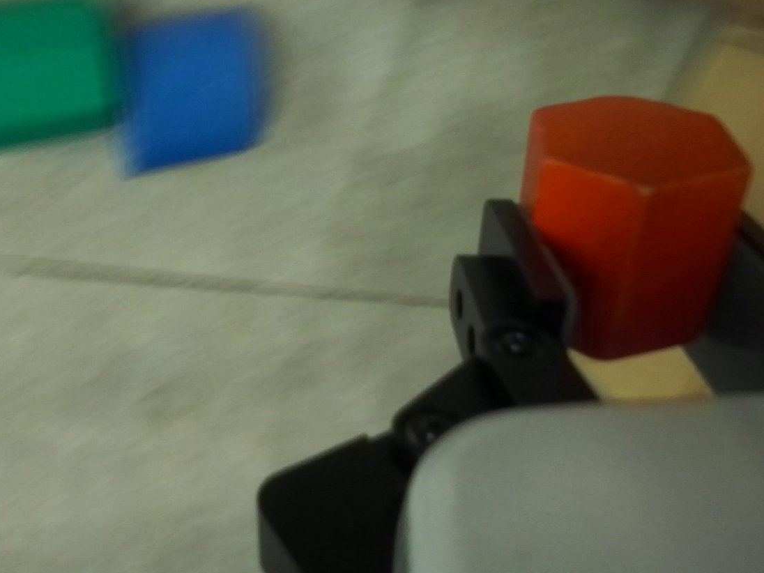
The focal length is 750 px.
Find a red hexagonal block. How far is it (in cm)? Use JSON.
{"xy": [634, 222], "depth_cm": 13.1}
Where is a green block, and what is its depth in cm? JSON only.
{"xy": [33, 70], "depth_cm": 18.9}
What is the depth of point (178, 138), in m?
0.219
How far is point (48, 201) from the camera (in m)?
0.245
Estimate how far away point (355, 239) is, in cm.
30.5
